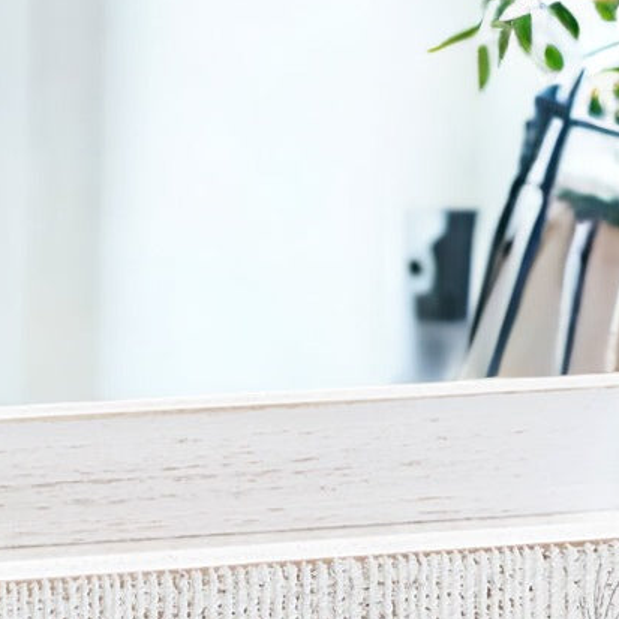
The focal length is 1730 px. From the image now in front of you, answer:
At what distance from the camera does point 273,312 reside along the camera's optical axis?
2393 mm

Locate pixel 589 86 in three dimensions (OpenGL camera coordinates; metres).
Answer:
(0.32, 0.25, -1.96)

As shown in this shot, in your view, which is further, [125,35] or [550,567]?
[125,35]

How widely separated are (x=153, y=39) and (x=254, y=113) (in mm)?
166

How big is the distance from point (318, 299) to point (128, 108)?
0.37 meters

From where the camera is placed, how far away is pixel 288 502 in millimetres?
771

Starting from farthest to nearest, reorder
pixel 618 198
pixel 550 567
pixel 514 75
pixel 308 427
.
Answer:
pixel 514 75 → pixel 618 198 → pixel 308 427 → pixel 550 567

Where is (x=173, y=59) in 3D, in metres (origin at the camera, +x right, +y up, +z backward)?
(-0.18, 0.34, -2.34)

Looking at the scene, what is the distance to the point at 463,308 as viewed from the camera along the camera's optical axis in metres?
2.36

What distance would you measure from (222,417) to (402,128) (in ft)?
5.33

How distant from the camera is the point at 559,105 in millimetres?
1956

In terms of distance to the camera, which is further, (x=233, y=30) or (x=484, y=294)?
(x=233, y=30)

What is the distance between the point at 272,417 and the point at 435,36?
1.66 metres

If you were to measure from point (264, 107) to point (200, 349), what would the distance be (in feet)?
1.14

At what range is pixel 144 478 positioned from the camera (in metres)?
0.75

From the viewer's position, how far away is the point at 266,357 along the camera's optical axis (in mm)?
2396

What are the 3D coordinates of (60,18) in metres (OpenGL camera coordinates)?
(-0.33, 0.39, -2.32)

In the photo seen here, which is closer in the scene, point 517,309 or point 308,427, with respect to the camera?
point 308,427

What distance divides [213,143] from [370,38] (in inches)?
10.1

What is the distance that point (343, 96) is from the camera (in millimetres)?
2367

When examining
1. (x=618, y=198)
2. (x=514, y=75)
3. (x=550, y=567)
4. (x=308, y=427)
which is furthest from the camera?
(x=514, y=75)

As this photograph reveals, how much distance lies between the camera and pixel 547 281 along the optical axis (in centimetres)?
175

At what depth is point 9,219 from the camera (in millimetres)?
2375
